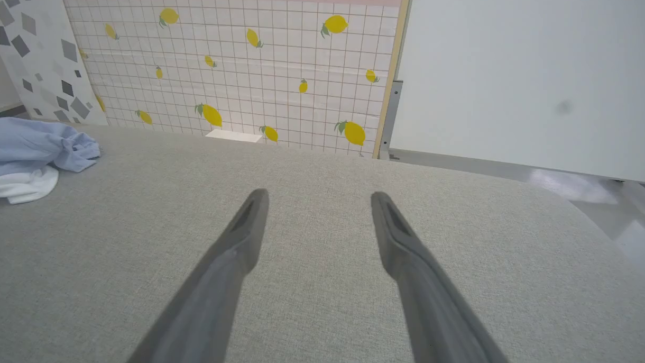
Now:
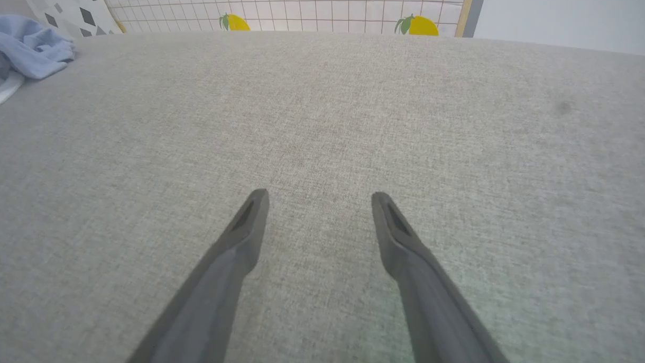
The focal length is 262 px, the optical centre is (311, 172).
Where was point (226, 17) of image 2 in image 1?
[201, 106]
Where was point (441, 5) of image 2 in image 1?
[366, 116]
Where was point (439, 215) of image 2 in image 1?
[327, 266]
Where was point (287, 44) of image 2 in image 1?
[258, 161]
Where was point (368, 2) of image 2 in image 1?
[314, 109]
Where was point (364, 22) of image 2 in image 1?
[312, 122]
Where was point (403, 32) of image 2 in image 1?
[340, 130]
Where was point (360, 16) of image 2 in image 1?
[309, 117]
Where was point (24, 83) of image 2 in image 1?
[60, 175]
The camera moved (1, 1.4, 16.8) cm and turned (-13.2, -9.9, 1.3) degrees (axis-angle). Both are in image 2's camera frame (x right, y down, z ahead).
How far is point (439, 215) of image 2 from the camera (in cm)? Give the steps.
Same point in image 1: (327, 266)
Lens distortion: small
Corrected for the turn = (327, 266) rotated by (13.2, 9.9, -1.3) degrees = (373, 203)
Shift in x = 373 - 439 = -66 px
Pixels from centre = 373 - 311 = 62 px
Depth = (focal length * move right - pixels from centre * move ahead) / shift = (262 * 1 - 62 * 16.8) / (-66) = (262 - 1041.6) / (-66) = -779.6 / (-66) = 11.8 cm
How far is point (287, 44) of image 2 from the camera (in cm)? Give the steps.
Same point in image 1: (258, 161)
Lens distortion: small
Corrected for the turn = (258, 161) rotated by (13.2, 9.9, -1.3) degrees = (302, 100)
Shift in y = 100 - 44 = 56 px
Pixels from centre = 100 - 172 = -72 px
Depth = (focal length * move down - pixels from centre * move ahead) / shift = (262 * 1.4 - (-72) * 16.8) / 56 = (366.8 - (-1209.6)) / 56 = 1576.4 / 56 = 28.2 cm
